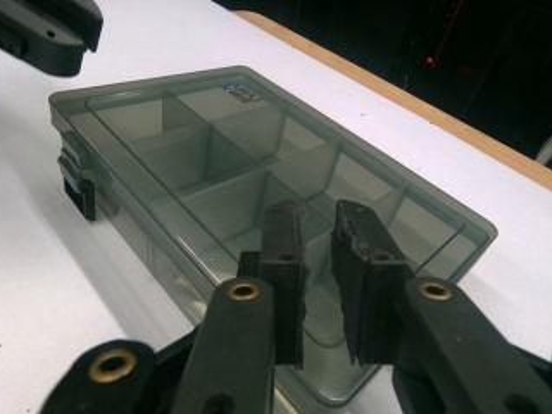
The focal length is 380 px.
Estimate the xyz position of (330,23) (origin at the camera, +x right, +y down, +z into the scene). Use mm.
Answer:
(208, -701, 1422)

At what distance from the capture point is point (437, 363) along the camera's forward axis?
0.183ft

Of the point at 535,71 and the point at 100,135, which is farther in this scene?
the point at 535,71

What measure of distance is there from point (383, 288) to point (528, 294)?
0.20 metres

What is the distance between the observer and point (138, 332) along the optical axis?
6.16 inches

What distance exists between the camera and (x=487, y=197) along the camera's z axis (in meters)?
0.29

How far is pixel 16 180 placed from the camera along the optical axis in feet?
0.69

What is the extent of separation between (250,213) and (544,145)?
164.6 cm

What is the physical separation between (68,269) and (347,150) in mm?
160

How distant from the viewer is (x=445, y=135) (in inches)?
14.12

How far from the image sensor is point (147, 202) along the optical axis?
0.15 meters

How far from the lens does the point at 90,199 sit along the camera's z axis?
0.18 metres

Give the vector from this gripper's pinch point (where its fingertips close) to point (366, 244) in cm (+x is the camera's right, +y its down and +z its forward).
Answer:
(0.9, 0.2, -2.9)

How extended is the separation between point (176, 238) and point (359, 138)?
13.4 centimetres

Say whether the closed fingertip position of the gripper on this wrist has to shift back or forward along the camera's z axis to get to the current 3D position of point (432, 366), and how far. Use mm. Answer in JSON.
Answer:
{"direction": "back", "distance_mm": 55}

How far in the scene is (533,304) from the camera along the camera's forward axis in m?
0.21

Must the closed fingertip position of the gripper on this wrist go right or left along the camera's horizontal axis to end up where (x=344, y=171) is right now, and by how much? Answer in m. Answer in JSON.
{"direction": "right", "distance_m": 0.031}

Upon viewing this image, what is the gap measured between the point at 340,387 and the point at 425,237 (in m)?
0.11

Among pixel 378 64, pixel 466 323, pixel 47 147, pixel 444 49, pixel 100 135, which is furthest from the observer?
pixel 444 49

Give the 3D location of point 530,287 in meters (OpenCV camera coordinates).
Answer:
(0.156, 0.049, 0.224)

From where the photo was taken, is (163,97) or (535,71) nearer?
(163,97)

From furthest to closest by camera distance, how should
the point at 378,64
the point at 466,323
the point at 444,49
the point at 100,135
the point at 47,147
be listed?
the point at 444,49 > the point at 378,64 > the point at 47,147 > the point at 100,135 > the point at 466,323

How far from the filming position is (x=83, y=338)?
150mm

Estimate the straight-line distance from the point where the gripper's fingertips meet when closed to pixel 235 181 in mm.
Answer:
74

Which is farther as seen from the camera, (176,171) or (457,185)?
(457,185)

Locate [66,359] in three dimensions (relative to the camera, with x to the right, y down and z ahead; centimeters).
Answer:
(-7.9, 5.8, 14.3)

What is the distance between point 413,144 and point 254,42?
240mm
